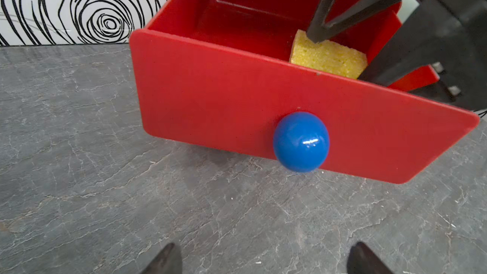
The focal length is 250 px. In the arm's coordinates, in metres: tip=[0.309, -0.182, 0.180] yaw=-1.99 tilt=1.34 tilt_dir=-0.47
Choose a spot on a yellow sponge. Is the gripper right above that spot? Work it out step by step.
Yellow sponge: at (329, 57)
Going straight down, the gripper lands: below the picture
Offset right in the picture: about 0.060 m
Offset up in the picture: about 0.162 m
Picture right, in the arm's axes = (cos(yaw), sin(yaw)) = (cos(-1.99), sin(-1.99)) = (-0.407, -0.913)
Picture up, in the arm's axes = (-sin(yaw), cos(yaw)) = (0.913, -0.407)
Move = offset right * picture right + offset up * picture up = 0.060 * (-0.407, -0.913) + 0.162 * (0.913, -0.407) = (0.123, -0.121) m
New position = tip + move = (0.309, -0.182) + (0.123, -0.121) = (0.432, -0.303) m
Length of the move = sqrt(0.123^2 + (-0.121)^2) = 0.173 m
Lined up (within 0.02 m)? 0.173 >= 0.02, so no
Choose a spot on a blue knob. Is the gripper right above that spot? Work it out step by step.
Blue knob: at (302, 133)
Going straight down, the gripper lands: below the picture
Offset right in the picture: about 0.017 m
Offset up in the picture: about 0.049 m
Picture right, in the arm's axes = (cos(yaw), sin(yaw)) = (cos(-1.99), sin(-1.99)) = (-0.407, -0.913)
Picture up, in the arm's axes = (-sin(yaw), cos(yaw)) = (0.913, -0.407)
Move = offset right * picture right + offset up * picture up = 0.017 * (-0.407, -0.913) + 0.049 * (0.913, -0.407) = (0.038, -0.035) m
New position = tip + move = (0.309, -0.182) + (0.038, -0.035) = (0.347, -0.217) m
Length of the move = sqrt(0.038^2 + (-0.035)^2) = 0.052 m
Lined up (within 0.02 m)? 0.052 >= 0.02, so no
